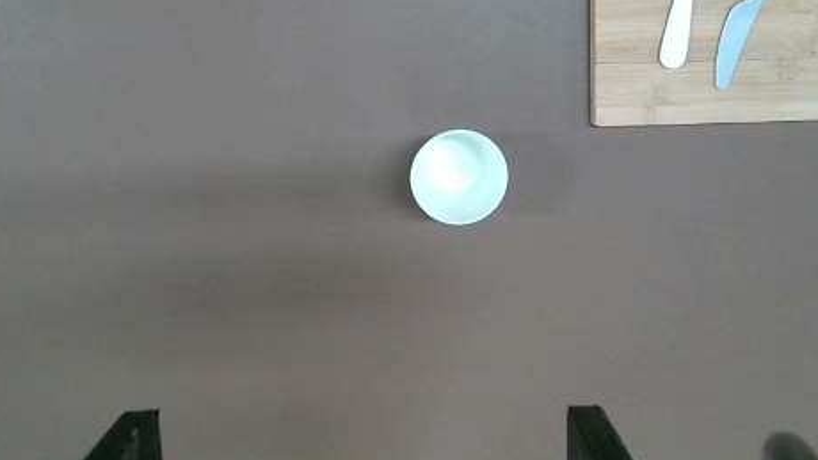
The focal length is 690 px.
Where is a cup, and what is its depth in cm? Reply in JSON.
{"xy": [459, 174], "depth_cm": 57.7}
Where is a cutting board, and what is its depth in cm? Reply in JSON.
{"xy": [815, 63], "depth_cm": 59.9}
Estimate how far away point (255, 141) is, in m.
0.626
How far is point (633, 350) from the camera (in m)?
0.649
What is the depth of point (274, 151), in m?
0.627
